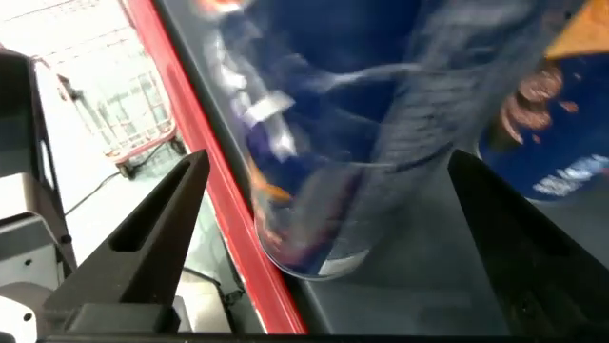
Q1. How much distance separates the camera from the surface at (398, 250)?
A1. 0.168 m

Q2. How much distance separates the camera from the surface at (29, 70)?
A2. 0.437 m

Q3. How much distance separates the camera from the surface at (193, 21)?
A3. 0.250 m

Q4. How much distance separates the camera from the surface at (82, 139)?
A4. 1.168 m

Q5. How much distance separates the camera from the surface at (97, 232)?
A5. 1.011 m

